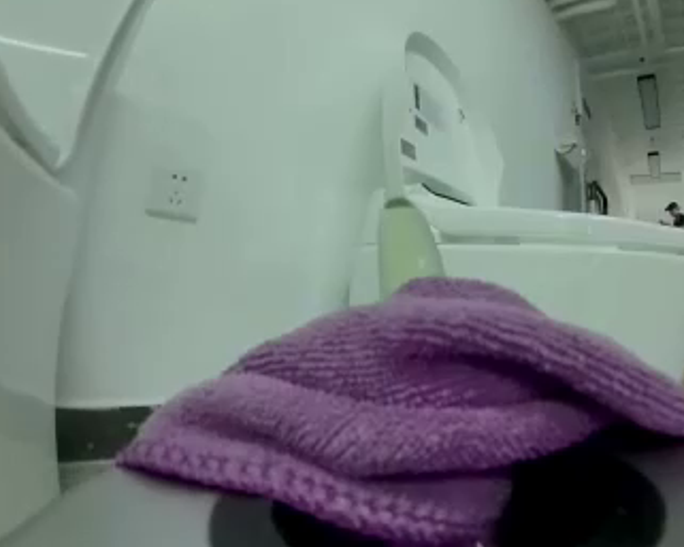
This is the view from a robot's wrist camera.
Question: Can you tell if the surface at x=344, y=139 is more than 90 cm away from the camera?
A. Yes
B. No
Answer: B

